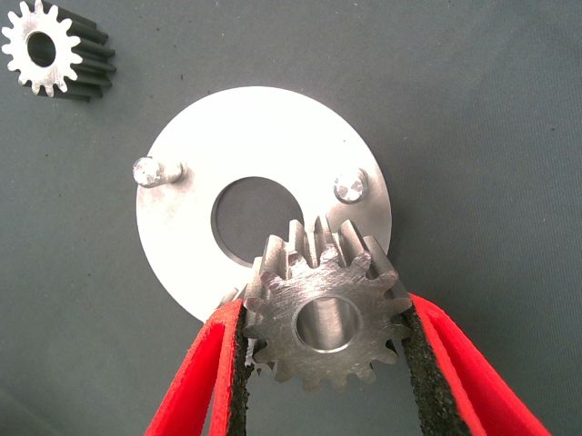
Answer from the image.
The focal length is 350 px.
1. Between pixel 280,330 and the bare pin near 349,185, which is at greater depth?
the bare pin near 349,185
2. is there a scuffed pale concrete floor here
no
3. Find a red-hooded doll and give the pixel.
not visible
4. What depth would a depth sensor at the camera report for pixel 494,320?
approx. 7.3 inches
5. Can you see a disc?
yes
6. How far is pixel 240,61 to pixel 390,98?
approx. 3.0 inches
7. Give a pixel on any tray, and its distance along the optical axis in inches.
can't see any tray
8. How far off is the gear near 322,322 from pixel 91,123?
approx. 7.0 inches
